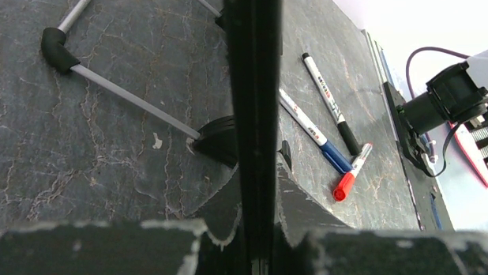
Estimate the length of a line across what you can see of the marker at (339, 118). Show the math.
Physical size ≈ 14.0 cm
Edge pixels: (306, 53), (357, 154)
Size in the image = √((357 − 306)² + (154 − 53)²) = 113 px
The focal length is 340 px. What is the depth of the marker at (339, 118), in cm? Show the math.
Distance from the camera = focal length × physical size ÷ size in the image = 340 × 14.0 ÷ 113 = 42.1 cm
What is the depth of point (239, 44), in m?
0.05
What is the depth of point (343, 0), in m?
0.78
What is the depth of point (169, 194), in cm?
18.9
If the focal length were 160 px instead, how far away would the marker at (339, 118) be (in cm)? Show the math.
Distance from the camera = focal length × physical size ÷ size in the image = 160 × 14.0 ÷ 113 = 19.8 cm
